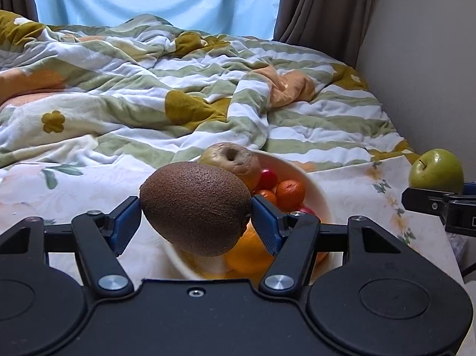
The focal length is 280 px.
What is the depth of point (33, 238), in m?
0.08
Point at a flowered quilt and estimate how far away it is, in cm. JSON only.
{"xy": [140, 94], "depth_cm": 74.1}
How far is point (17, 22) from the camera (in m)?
0.82
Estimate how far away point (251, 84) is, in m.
0.80
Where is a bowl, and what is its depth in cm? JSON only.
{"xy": [217, 269], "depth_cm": 26.1}
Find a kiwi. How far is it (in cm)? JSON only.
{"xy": [196, 205], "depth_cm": 12.4}
